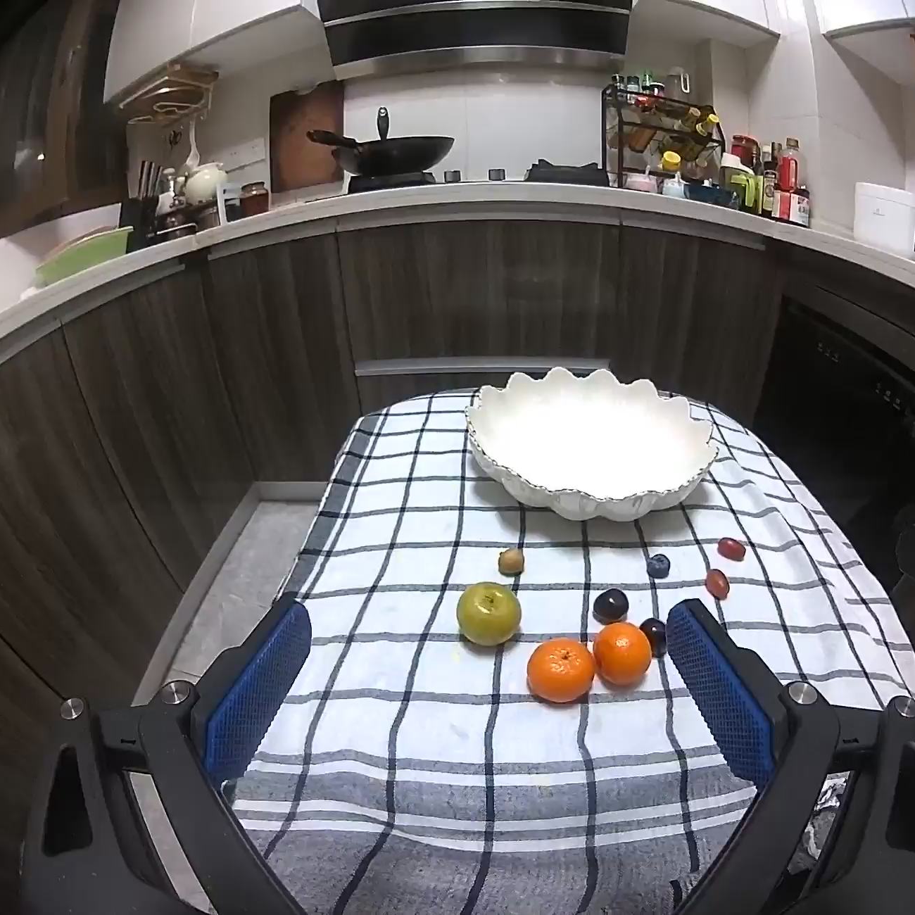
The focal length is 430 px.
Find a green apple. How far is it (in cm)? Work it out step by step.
Position in the image: (488, 614)
Endpoints: (456, 614), (521, 614)
Size in the image = 521 - 456 = 65 px
True size ≈ 4.7 cm
Distance from the camera = focal length * true size / size in the image = 430 * 4.7 / 65 = 31.1 cm
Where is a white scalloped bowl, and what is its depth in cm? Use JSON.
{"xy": [592, 450], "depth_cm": 53.0}
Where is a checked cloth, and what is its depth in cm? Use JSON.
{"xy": [423, 761], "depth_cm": 23.4}
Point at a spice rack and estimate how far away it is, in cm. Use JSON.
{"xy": [661, 134], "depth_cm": 88.5}
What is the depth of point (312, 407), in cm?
101.4
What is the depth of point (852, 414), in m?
0.581
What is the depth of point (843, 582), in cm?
31.3
